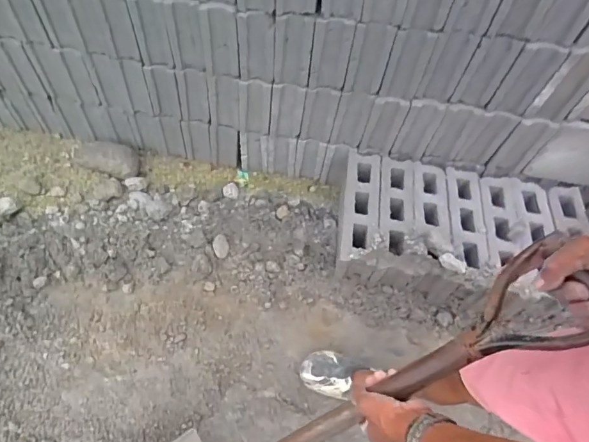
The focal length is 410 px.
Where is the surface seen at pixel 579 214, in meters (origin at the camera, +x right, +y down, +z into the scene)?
(0.844, -0.018, 1.300)

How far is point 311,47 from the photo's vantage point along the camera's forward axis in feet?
3.546

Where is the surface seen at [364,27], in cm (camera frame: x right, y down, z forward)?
(16.9, -47.4, 102.2)

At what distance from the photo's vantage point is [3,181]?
1403mm

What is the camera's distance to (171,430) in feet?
3.342

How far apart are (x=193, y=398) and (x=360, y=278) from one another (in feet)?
1.900

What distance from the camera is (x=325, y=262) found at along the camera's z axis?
126.5 cm

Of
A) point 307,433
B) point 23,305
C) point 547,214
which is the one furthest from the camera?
point 547,214

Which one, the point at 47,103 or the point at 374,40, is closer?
the point at 374,40

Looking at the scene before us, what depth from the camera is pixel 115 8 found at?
1.056 m

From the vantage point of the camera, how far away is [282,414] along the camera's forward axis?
1061 millimetres

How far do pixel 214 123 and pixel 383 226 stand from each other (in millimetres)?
649

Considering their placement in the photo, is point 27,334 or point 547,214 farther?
point 547,214

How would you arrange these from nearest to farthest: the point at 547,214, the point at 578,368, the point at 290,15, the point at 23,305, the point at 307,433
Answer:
the point at 578,368, the point at 307,433, the point at 290,15, the point at 23,305, the point at 547,214

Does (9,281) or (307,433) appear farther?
(9,281)

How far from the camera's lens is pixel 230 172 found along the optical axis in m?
1.519

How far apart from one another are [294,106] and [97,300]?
2.797ft

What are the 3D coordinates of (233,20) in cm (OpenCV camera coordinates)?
(-15.7, -51.4, 103.5)

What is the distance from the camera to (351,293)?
49.23 inches

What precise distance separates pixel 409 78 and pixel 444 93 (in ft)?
0.370

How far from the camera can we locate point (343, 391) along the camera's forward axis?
1073 mm

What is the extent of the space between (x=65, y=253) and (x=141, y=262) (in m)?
0.253

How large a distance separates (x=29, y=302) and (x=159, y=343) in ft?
1.420
